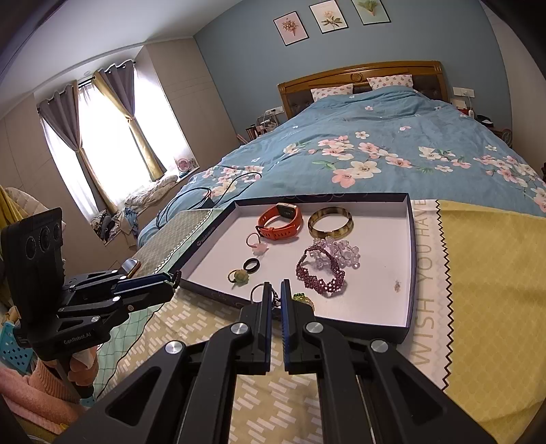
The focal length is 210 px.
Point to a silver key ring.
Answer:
[257, 291]

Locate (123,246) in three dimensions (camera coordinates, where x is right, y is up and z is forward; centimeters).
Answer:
(-151.0, -10.3, 171.2)

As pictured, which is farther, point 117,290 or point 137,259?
point 137,259

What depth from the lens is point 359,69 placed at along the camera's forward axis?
142.9 cm

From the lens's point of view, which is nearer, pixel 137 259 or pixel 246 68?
pixel 137 259

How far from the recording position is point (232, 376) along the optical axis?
0.061 meters

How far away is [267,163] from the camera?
0.974 m

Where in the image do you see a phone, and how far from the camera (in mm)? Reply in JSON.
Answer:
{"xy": [131, 265], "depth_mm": 392}

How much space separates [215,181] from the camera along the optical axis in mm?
1014

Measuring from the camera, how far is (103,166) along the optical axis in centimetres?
168.7

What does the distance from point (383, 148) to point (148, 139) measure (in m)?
2.547

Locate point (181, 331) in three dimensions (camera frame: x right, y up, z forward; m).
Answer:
(-0.114, -0.117, 0.222)

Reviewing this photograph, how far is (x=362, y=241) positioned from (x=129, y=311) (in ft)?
0.831

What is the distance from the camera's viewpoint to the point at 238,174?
0.988 metres

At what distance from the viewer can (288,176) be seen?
0.589m

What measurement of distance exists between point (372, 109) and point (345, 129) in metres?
0.724

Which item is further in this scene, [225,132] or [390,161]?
[225,132]

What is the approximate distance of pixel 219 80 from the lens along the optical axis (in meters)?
2.251

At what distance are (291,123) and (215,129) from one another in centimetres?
143.3
